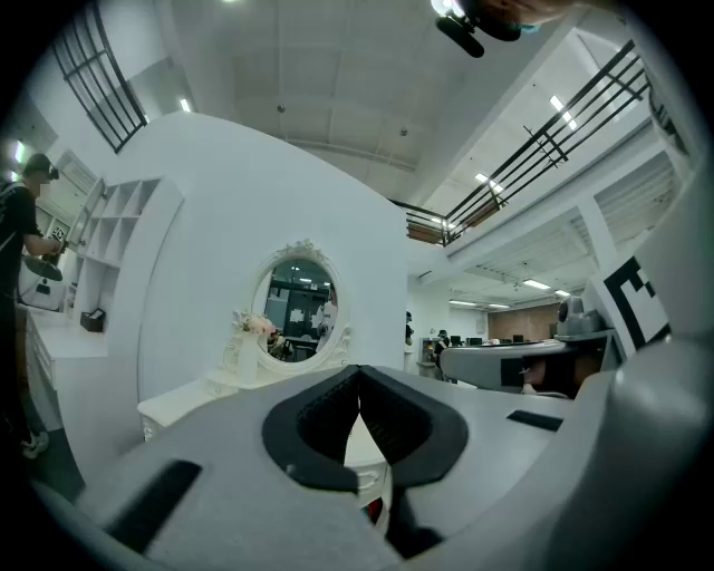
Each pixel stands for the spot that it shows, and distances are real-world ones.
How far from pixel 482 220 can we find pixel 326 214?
297.7cm

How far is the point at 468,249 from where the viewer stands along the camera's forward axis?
102.49 inches

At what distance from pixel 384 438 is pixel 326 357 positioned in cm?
77.9

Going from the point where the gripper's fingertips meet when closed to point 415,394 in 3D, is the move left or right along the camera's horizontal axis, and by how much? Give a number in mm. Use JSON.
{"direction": "right", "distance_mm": 19}

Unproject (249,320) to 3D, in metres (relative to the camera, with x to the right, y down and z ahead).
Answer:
(-0.481, 0.166, 0.666)

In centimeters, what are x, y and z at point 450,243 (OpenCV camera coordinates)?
(183.2, -79.0, 303.2)

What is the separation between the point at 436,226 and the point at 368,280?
332.8cm

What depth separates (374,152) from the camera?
3961mm

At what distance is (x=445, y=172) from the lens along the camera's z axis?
131.87 inches

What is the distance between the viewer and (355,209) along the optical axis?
1080 mm

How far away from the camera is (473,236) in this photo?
7.777 feet

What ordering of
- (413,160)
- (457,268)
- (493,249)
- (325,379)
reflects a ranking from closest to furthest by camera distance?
(325,379) < (493,249) < (457,268) < (413,160)

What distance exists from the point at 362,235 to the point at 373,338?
24.53 inches

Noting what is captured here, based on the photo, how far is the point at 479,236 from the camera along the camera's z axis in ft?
7.386

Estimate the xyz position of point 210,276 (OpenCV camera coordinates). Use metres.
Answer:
(-0.821, -0.042, 0.763)

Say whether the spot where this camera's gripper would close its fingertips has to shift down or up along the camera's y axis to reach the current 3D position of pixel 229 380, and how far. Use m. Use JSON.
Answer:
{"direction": "down", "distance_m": 0.382}

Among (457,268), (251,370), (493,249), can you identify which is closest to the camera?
(251,370)

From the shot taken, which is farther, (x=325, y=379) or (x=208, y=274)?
(x=208, y=274)

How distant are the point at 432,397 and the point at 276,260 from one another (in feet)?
3.032

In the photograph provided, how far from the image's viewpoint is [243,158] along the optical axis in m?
0.991

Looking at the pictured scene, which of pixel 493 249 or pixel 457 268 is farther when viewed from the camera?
pixel 457 268

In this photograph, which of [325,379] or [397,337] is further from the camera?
[397,337]

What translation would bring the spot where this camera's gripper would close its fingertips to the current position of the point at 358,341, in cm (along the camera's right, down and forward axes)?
(-0.1, 25.9, 75.9)

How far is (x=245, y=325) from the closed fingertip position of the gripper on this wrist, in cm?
75.3

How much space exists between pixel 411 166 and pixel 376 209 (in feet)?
14.634

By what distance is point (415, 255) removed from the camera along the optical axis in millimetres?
3089

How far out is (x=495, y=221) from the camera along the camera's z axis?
1904mm
